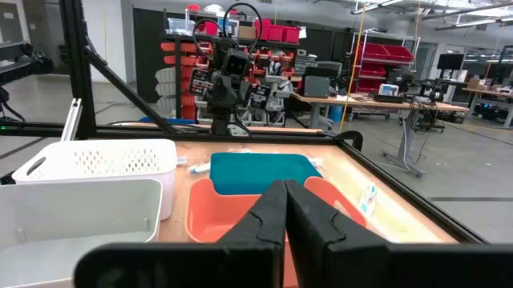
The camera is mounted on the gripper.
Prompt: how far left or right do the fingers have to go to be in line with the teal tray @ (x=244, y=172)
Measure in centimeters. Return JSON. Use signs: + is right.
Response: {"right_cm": -3.6}

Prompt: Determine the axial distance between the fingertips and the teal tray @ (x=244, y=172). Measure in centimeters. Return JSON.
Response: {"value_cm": 36.2}

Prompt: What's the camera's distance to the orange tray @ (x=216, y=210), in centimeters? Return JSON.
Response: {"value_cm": 38.0}

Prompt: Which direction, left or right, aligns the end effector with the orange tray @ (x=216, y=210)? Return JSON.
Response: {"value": "left"}

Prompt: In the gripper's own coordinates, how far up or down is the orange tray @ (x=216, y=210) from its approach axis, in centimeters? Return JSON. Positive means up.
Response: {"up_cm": -16.6}

